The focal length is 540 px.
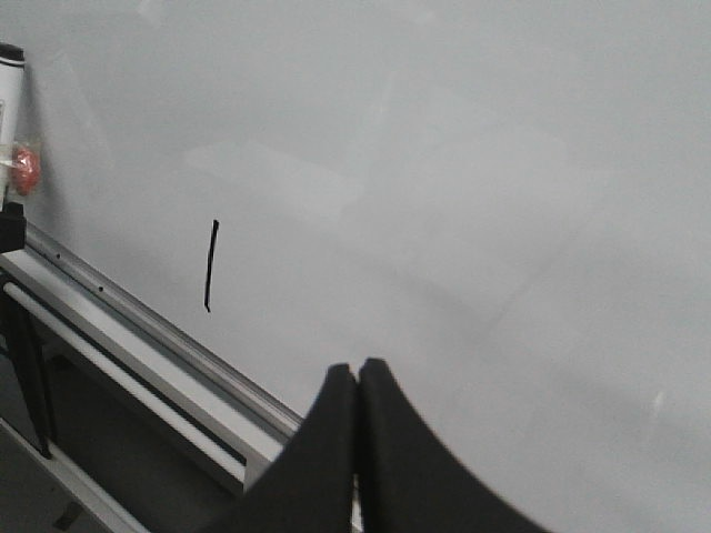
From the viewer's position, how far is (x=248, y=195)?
0.266 metres

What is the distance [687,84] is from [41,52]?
321 mm

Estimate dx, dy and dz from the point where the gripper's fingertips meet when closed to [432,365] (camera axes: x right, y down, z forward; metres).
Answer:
(0.033, 0.019, 0.132)

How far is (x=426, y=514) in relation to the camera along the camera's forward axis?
0.063m

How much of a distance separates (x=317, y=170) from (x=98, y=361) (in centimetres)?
32.6

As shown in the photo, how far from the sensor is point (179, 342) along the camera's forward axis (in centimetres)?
35.7

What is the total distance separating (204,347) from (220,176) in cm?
12.9

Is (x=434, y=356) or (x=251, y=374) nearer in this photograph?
(x=434, y=356)

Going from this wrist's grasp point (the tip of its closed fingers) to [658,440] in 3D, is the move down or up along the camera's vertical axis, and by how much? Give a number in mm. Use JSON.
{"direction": "down", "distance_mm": 37}

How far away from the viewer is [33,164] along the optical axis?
0.329 m

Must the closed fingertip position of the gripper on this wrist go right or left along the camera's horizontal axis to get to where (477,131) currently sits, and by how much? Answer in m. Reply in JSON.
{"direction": "right", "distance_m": 0.040}

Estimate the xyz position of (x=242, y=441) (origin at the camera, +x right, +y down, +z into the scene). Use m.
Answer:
(-0.078, 0.125, 0.366)

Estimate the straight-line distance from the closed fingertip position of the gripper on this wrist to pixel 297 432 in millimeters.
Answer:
34

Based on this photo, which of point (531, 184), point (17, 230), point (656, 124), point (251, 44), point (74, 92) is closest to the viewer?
point (656, 124)

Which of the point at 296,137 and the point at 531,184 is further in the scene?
the point at 296,137

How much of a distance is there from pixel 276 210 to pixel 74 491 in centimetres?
63.9

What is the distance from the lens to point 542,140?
7.02 inches

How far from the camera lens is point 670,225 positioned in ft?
0.555

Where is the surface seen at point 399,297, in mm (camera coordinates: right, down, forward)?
(18, 19, 241)

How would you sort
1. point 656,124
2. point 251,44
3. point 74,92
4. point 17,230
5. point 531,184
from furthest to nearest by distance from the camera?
point 17,230, point 74,92, point 251,44, point 531,184, point 656,124

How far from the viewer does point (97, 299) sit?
16.58 inches

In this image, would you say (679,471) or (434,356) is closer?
(679,471)

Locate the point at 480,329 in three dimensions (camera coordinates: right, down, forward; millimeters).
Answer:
(50, 31, 226)

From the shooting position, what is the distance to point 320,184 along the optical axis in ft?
0.780

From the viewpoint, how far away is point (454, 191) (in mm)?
204

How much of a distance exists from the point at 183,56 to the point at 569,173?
6.94 inches

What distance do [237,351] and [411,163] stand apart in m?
0.181
